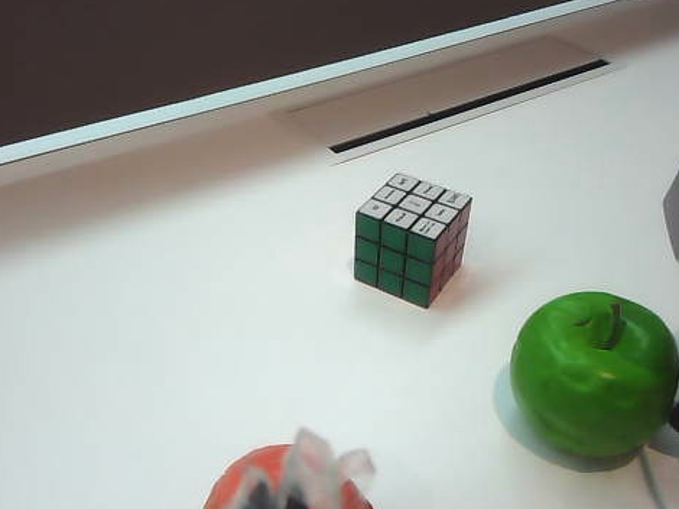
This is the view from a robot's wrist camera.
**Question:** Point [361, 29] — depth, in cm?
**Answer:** It's 67.9 cm away.

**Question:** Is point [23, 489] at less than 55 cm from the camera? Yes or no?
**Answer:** Yes

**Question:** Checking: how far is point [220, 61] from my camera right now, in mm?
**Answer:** It's roughly 610 mm from the lens.

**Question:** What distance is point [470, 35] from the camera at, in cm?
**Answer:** About 80.6 cm.

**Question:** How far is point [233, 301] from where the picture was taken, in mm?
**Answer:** It's roughly 435 mm from the lens.

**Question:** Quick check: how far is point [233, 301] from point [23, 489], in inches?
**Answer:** Straight line: 6.3 in.

